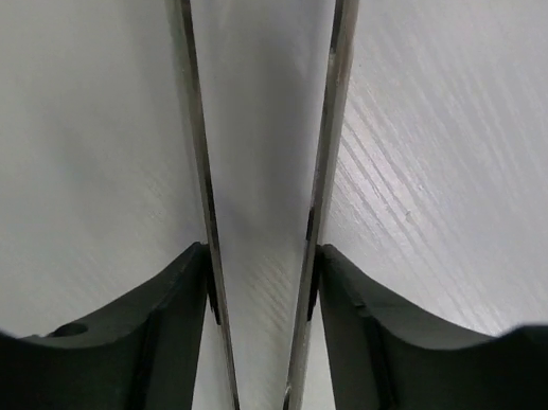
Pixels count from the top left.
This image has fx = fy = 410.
Depth estimate for the spot at pixel <284, 116>, please. A rough figure will do. 13 centimetres
how far away is the spot at pixel <37, 278> from the spot at pixel <351, 90>
A rough figure will do. 13 centimetres
How far away does the spot at pixel <534, 280> sit from the point where this was shot? A rough figure will do. 16 centimetres
